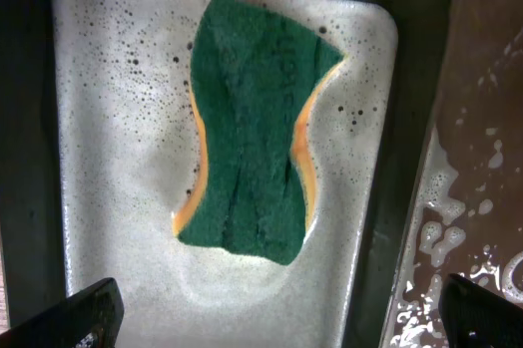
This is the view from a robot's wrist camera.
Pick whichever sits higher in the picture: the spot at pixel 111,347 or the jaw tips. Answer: The jaw tips
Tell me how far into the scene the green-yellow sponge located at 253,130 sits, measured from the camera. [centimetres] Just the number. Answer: 15.6
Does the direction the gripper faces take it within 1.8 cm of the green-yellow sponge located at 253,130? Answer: Nope
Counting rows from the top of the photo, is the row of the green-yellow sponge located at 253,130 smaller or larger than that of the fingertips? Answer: Smaller
